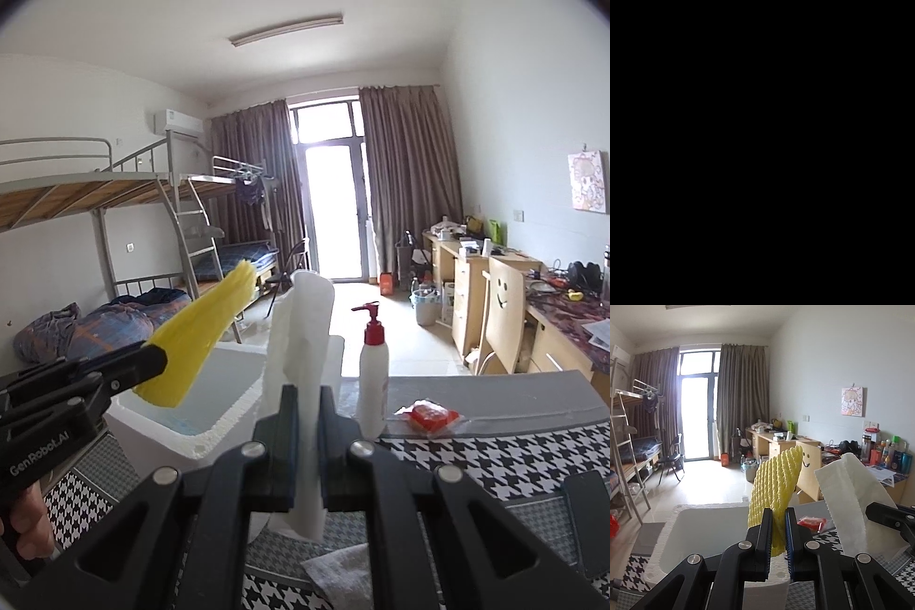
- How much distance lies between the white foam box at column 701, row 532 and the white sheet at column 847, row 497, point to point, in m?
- 0.25 meters
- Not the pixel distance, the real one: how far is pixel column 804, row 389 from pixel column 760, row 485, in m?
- 2.45 meters
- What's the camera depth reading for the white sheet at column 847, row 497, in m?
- 0.15 meters
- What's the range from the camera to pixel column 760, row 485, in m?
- 0.16 meters
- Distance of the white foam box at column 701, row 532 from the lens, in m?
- 0.27 meters
